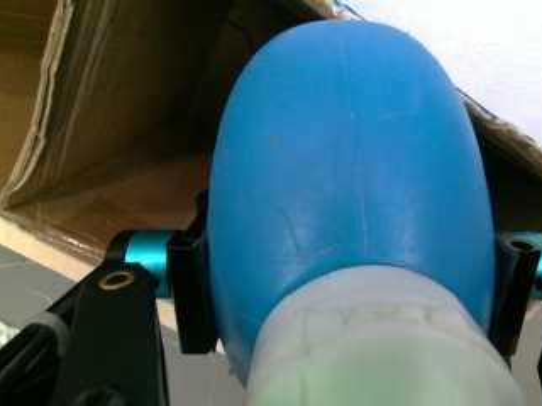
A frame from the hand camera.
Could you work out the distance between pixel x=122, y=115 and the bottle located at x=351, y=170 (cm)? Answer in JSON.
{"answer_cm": 11.5}
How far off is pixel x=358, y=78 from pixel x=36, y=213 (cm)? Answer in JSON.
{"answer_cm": 10.2}
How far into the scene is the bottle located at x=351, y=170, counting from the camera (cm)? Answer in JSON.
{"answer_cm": 7.2}
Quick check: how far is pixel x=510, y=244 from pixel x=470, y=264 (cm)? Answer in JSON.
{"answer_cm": 1.5}
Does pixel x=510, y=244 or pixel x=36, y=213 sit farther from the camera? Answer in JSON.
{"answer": "pixel x=36, y=213"}
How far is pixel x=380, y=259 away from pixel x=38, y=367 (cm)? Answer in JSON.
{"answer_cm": 6.4}
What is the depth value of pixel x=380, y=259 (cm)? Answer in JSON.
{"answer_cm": 6.8}
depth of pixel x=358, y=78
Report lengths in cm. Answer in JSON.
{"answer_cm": 7.7}
